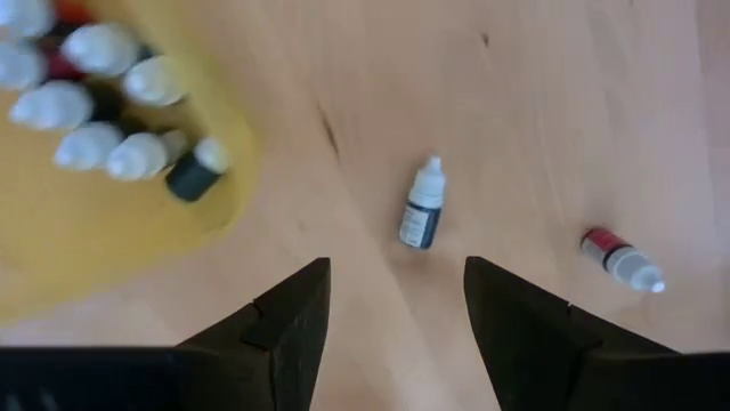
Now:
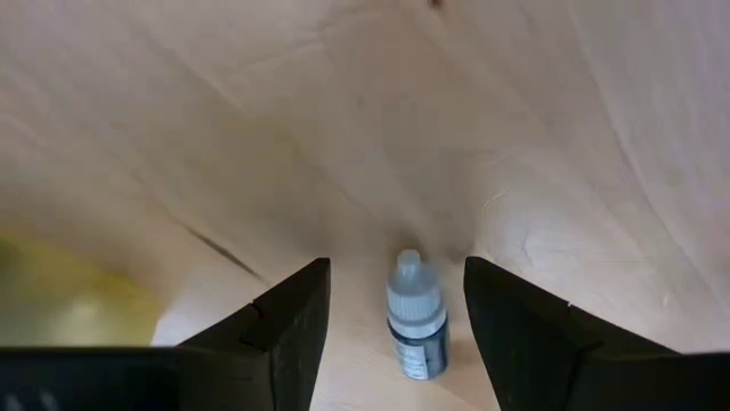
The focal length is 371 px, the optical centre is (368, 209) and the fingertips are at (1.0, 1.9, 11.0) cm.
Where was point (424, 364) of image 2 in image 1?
[423, 232]
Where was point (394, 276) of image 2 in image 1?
[424, 165]
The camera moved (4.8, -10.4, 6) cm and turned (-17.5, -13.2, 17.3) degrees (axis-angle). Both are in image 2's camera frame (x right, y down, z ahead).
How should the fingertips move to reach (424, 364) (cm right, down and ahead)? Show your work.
Same point in image 1: (423, 232)
Lens distortion: small
Corrected for the turn = (423, 232) rotated by (17.5, 13.2, -17.3) degrees = (505, 82)
Parallax in y = 82 - 364 = -282 px
Pixels from centre = 82 - 209 = -127 px
Depth = (focal length * move down - pixels from centre * move ahead) / parallax = (371 * (-10.4) - (-127) * 6) / (-282) = (-3858.4 - (-762)) / (-282) = -3096.4 / (-282) = 11.0 cm
Right of the camera = (x - centre x) * depth / focal length = (424 - 368) * 11.0 / 371 = 1.7 cm
Down from the camera = (y - centre y) * depth / focal length = (364 - 209) * 11.0 / 371 = 4.6 cm
Offset = (right, down, depth) - fingertips = (1.7, 4.6, 11.0) - (1.0, 1.9, 11.0) = (0.7, 2.7, 0.0) cm
Between the fingers? no
